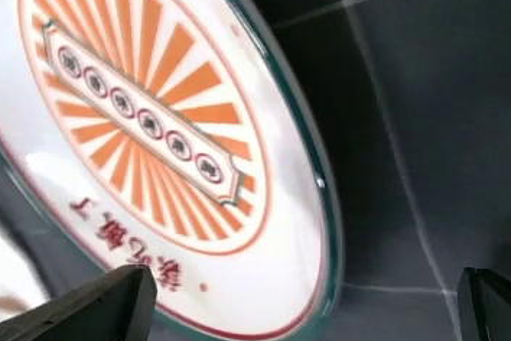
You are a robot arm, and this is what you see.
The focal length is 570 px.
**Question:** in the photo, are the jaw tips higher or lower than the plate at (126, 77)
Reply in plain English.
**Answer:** In the photo, the jaw tips appear lower than the plate at (126, 77).

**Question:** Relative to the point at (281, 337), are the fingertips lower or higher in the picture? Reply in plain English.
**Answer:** In the picture, the fingertips appear higher than the point at (281, 337).

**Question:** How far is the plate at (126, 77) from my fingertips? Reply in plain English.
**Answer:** Distance from the claw tips to the plate at (126, 77) is estimated at 10.2cm.

